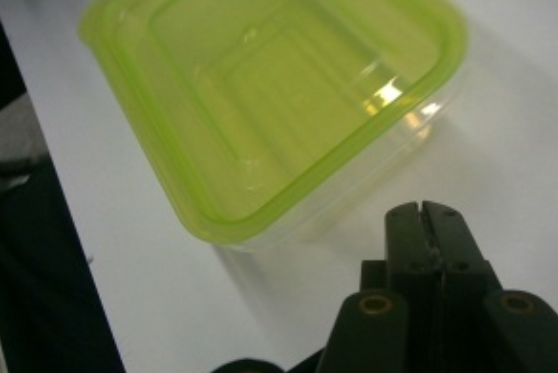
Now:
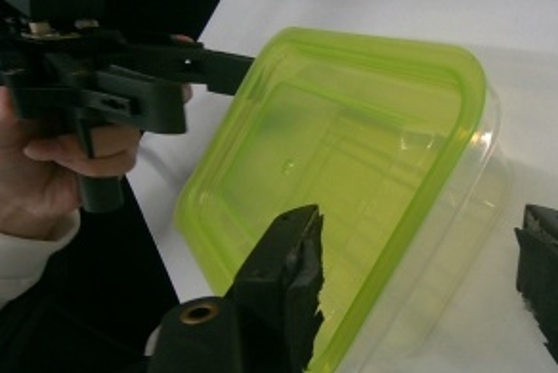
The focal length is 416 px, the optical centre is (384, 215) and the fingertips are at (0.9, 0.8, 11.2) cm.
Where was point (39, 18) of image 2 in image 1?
out of view
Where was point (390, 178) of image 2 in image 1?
[341, 96]
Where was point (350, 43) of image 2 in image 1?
out of view
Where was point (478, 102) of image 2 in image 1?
[452, 65]
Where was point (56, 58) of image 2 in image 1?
out of view
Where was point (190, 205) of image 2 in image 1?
[106, 17]
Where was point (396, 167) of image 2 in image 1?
[350, 88]
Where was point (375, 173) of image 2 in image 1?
[328, 84]
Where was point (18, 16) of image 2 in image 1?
out of view
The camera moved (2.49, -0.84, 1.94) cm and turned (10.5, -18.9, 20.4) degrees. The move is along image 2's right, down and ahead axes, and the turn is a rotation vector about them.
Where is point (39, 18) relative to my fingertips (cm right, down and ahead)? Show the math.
Same point in image 1: out of view, so can't triangulate
Depth ≈ 21.1 cm
Right of the camera ≈ -17.7 cm
Down from the camera ≈ -10.1 cm
From the fingertips = (right, down, depth) − fingertips = (-17.7, -10.1, 21.1) − (0.9, 0.8, 11.2) = (-18.6, -10.9, 9.9) cm
Between the fingers? no
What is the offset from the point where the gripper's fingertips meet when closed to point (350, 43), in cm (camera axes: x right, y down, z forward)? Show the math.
Same point in image 1: out of view, so can't triangulate
Depth ≈ 15.6 cm
Right of the camera = (x − centre x) × depth / focal length = (350 − 384) × 15.6 / 416 = -1.3 cm
Down from the camera = (y − centre y) × depth / focal length = (43 − 215) × 15.6 / 416 = -6.4 cm
From the fingertips = (right, down, depth) − fingertips = (-1.3, -6.4, 15.6) − (0.9, 0.8, 11.2) = (-2.2, -7.2, 4.4) cm
Between the fingers? no
